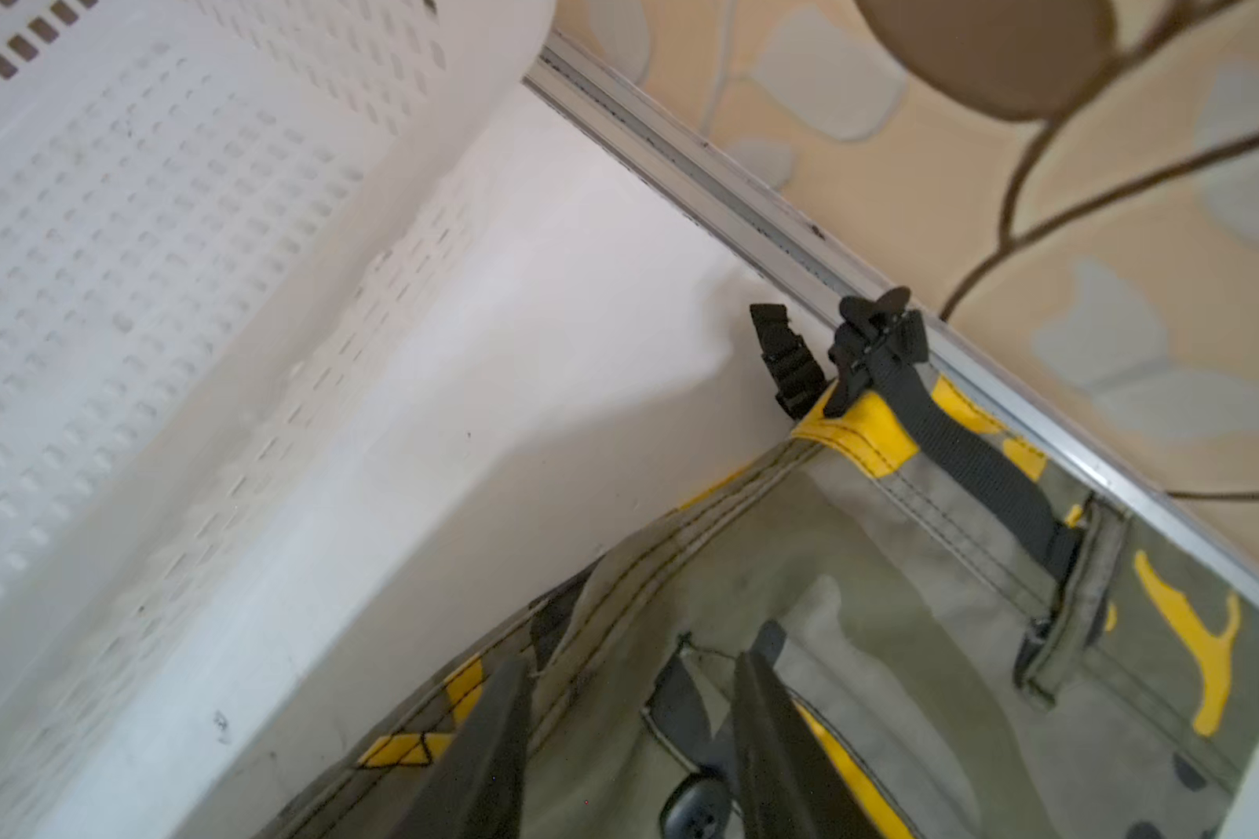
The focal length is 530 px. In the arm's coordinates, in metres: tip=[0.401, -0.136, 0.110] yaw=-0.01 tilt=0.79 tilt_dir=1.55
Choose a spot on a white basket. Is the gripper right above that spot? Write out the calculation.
White basket: pixel (107, 253)
Where the gripper would land: (620, 652)
Offset right in the image ≈ -0.209 m
Offset up in the image ≈ 0.134 m
Image right, in the arm's axes = (cos(yaw), sin(yaw)) = (cos(-0.01), sin(-0.01)) = (1.000, -0.010)
Image up, in the arm's axes = (-sin(yaw), cos(yaw)) = (0.010, 1.000)
Move = offset right × image right + offset up × image up = -0.209 × (1.000, -0.010) + 0.134 × (0.010, 1.000) = (-0.208, 0.136) m
New position = tip + move = (0.401, -0.136) + (-0.208, 0.136) = (0.193, 0.000) m
Distance to move = √((-0.208)² + 0.136²) = 0.249 m
Lined up (within 0.02 m)? 0.249 ≥ 0.02, so no
